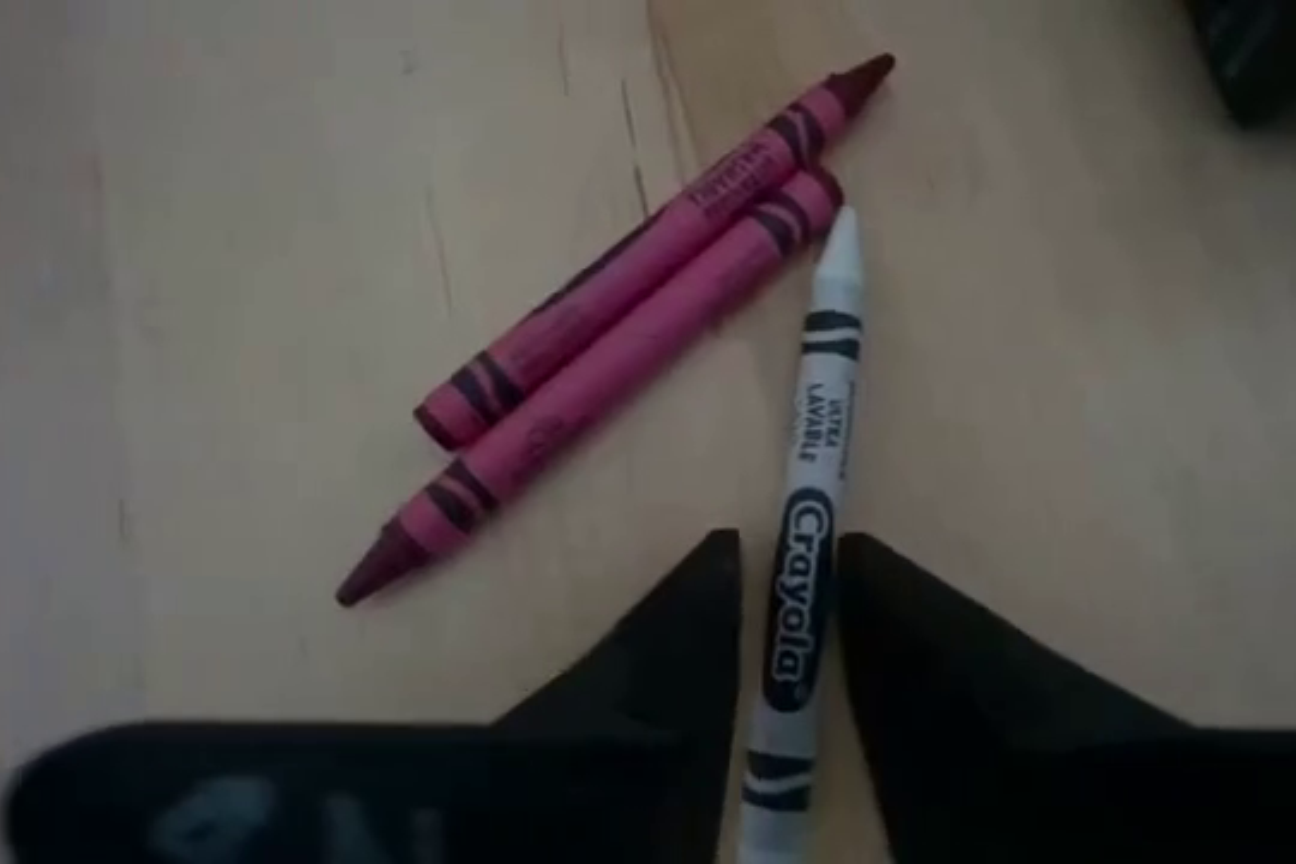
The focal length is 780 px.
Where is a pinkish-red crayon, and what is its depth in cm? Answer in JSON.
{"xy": [488, 387], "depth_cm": 9.8}
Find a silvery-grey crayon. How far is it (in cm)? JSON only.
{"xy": [781, 745], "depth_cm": 9.4}
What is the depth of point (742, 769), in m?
0.097
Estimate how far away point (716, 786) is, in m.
0.075
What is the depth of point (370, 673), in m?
0.097
